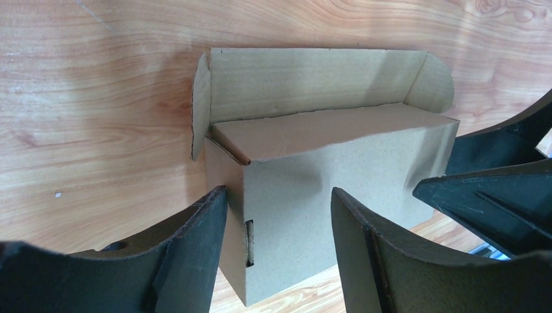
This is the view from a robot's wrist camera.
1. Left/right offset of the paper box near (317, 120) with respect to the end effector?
Right by 2.5 cm.
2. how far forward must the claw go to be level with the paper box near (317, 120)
5.3 cm.
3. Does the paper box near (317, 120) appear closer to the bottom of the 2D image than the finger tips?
No.
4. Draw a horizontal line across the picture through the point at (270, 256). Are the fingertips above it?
Yes.
